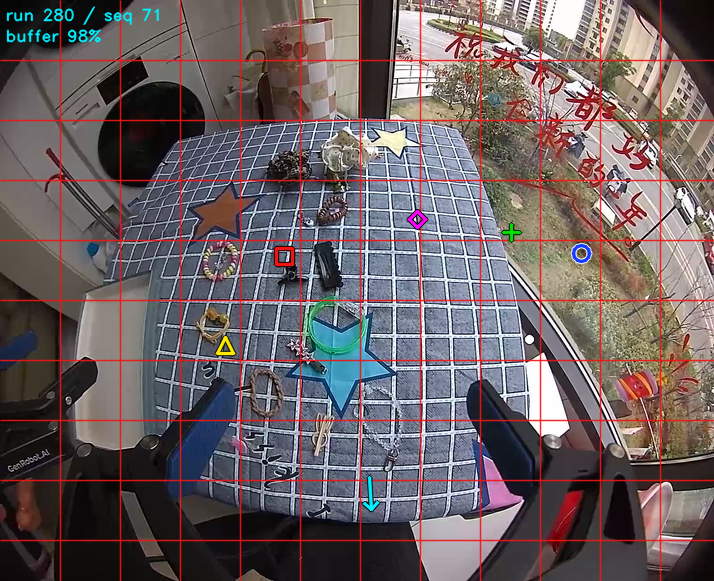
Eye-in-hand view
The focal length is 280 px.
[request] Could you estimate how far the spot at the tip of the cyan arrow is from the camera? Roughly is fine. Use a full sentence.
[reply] The spot at the tip of the cyan arrow has a depth from the camera of 27 centimeters.
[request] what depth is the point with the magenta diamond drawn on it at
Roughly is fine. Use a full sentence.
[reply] The range from the camera to the point with the magenta diamond drawn on it is 43 centimeters.
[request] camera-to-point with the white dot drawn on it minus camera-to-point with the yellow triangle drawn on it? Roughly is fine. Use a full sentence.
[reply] With the point with the yellow triangle drawn on it set to zero depth, the point with the white dot drawn on it sits at 42 centimeters.
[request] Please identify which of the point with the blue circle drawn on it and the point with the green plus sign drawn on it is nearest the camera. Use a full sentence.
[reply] Between the point with the blue circle drawn on it and the point with the green plus sign drawn on it, the one more in the foreground is the point with the blue circle drawn on it.
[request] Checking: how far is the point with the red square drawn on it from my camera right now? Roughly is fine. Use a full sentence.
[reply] Seen from the camera, the point with the red square drawn on it lies at a depth of 41 centimeters.
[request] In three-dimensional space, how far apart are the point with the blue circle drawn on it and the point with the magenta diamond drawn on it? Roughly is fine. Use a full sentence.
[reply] The estimated distance from the point with the magenta diamond drawn on it to the point with the blue circle drawn on it is 54 centimeters.
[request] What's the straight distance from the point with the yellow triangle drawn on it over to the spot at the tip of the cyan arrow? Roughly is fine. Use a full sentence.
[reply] Between the point with the yellow triangle drawn on it and the spot at the tip of the cyan arrow, the distance is 29 centimeters.
